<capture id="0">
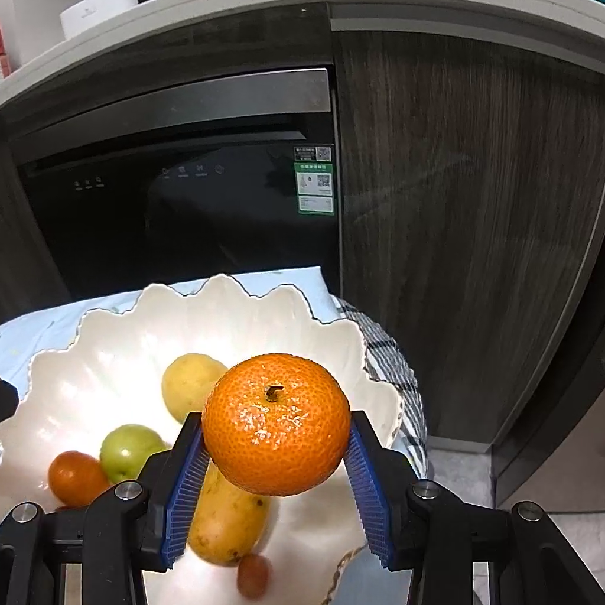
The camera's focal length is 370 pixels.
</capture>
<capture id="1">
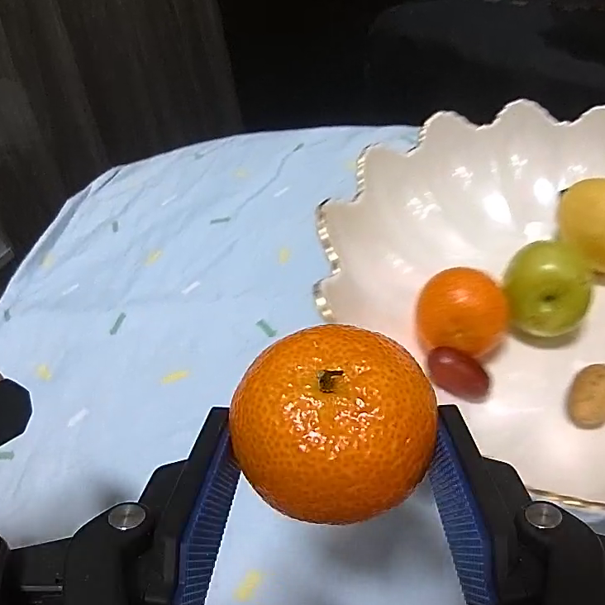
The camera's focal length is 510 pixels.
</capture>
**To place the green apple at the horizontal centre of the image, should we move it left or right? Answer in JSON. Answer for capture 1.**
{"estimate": "left"}

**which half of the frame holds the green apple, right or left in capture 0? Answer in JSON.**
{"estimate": "left"}

